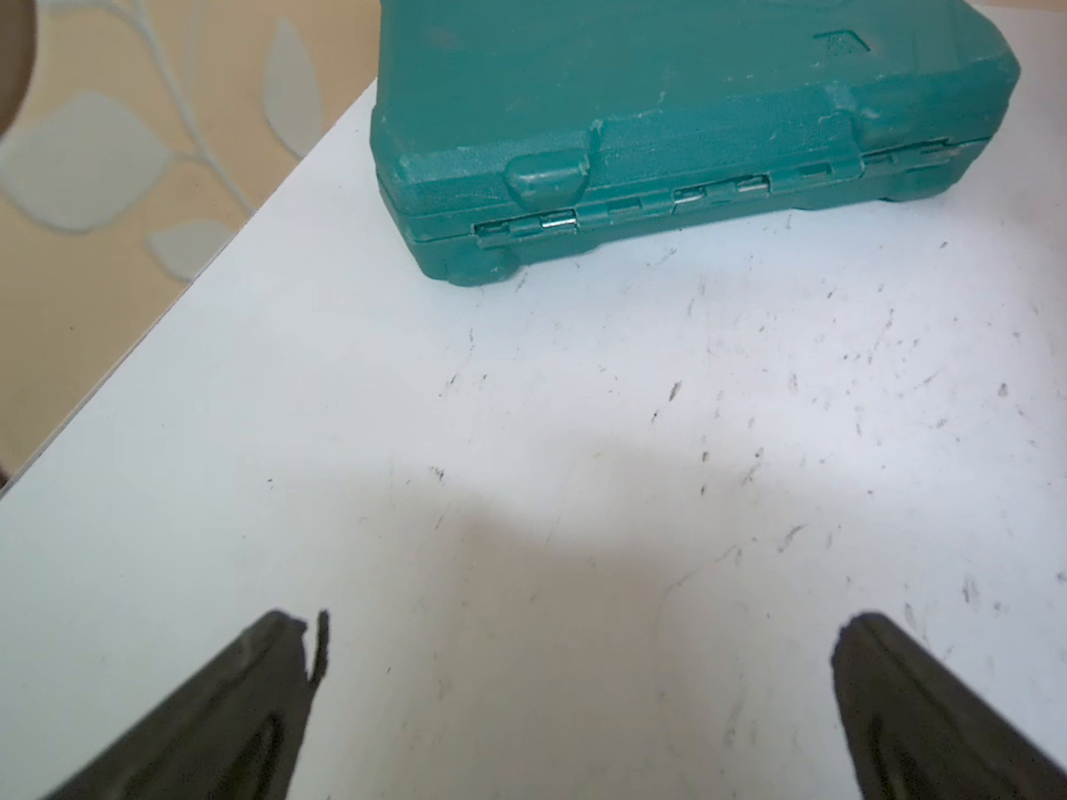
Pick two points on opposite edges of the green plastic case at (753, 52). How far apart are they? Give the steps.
Real size ≈ 23.7 cm
Edges: (370, 129), (975, 9)
Size in pixels = √((975 − 370)² + (129 − 9)²) = 617 px
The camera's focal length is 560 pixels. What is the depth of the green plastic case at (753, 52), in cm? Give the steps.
Depth = focal length × real size / size in pixels = 560 × 23.7 / 617 = 21.5 cm
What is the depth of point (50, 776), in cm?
13.6
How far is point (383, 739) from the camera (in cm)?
13.7
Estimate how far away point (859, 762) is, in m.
0.091
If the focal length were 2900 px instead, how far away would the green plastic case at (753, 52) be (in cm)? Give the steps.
Depth = focal length × real size / size in pixels = 2900 × 23.7 / 617 = 111.4 cm
